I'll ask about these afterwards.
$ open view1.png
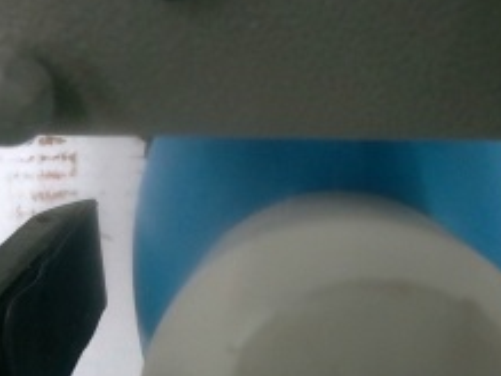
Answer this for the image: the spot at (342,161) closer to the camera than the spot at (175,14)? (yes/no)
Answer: no
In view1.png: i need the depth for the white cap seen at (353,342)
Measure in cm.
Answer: 5.6 cm
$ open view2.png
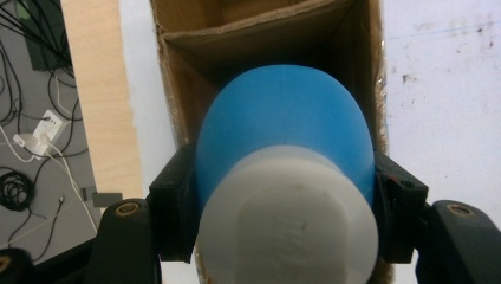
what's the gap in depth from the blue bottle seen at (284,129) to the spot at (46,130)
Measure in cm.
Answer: 102.9 cm
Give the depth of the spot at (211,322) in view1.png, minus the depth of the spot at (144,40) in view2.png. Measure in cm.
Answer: -24.0 cm
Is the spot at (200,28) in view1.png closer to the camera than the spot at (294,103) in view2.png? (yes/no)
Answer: yes
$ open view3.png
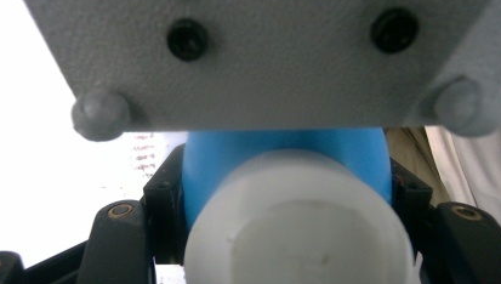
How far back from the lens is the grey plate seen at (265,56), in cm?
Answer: 4.6 cm
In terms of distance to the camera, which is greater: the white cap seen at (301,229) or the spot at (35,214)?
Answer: the spot at (35,214)
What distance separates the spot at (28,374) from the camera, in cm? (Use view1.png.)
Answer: 7.8 cm
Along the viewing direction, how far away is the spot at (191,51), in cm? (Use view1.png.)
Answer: 4.9 cm
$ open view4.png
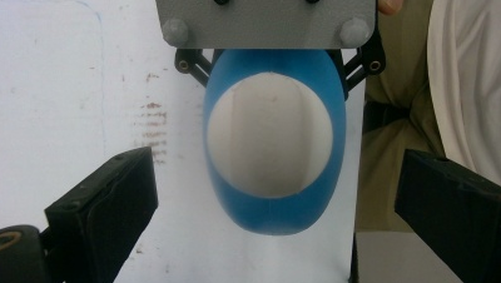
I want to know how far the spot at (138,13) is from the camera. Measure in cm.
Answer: 30.4 cm
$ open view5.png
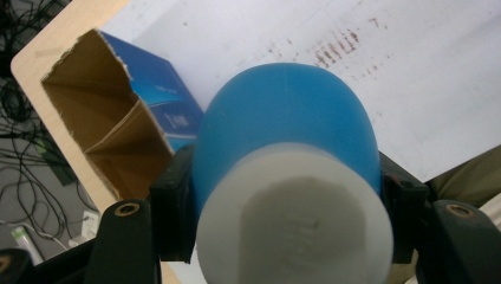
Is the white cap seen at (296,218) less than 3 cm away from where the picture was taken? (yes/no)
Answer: no
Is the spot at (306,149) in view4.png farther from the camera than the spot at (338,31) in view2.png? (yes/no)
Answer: no
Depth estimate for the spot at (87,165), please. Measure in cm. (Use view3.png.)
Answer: 31.1 cm
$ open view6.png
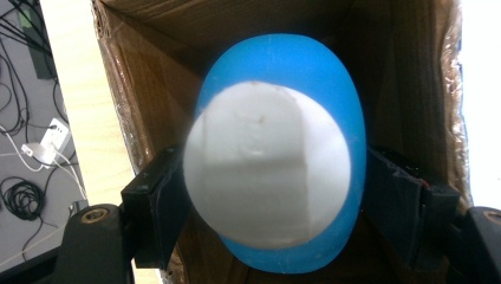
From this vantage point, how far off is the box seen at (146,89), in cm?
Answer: 9.6 cm
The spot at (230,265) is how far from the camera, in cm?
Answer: 14.3 cm
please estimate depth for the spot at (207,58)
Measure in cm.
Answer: 15.3 cm
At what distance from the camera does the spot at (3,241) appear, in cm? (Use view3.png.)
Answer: 32.7 cm
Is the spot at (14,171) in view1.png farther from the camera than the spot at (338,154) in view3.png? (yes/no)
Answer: yes
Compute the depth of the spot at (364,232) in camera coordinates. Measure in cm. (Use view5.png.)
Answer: 5.8 cm
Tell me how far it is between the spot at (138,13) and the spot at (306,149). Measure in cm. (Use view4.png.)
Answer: 29.9 cm
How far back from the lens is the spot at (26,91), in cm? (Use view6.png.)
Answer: 110.9 cm
